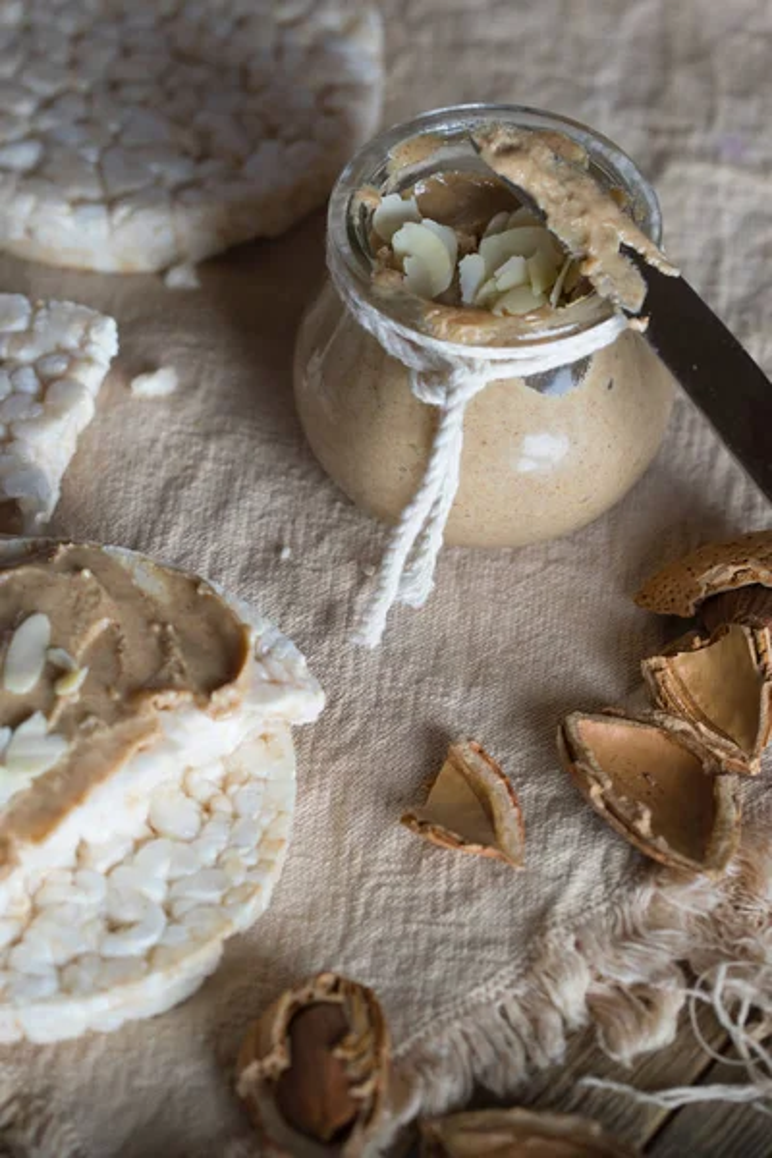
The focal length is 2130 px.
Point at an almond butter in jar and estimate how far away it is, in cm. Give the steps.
Location: (508, 419)
Edge pixels: (392, 130), (547, 535)
Size in pixels = sqrt((547 - 392)^2 + (535 - 130)^2) = 434 px
Physical size ≈ 7.9 cm
Depth = focal length * physical size / size in pixels = 2130 * 7.9 / 434 = 38.8 cm
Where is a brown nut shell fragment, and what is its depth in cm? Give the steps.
Location: (518, 1137)
Edge pixels: (421, 1133), (635, 1151)
Size in pixels = sqrt((635 - 421)^2 + (1151 - 1133)^2) = 215 px
Physical size ≈ 3.4 cm
Depth = focal length * physical size / size in pixels = 2130 * 3.4 / 215 = 33.7 cm
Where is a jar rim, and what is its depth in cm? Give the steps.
Location: (460, 130)
Edge pixels: (329, 207), (661, 215)
Size in pixels = sqrt((661 - 329)^2 + (215 - 207)^2) = 332 px
Physical size ≈ 6.0 cm
Depth = focal length * physical size / size in pixels = 2130 * 6.0 / 332 = 38.5 cm
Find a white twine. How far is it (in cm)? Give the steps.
Location: (444, 458)
Edge pixels: (375, 643), (468, 346)
Size in pixels = sqrt((468 - 375)^2 + (643 - 346)^2) = 311 px
Physical size ≈ 5.5 cm
Depth = focal length * physical size / size in pixels = 2130 * 5.5 / 311 = 37.7 cm
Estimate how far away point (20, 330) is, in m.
0.425
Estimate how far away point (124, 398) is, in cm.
43.8
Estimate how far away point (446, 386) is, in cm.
37.1
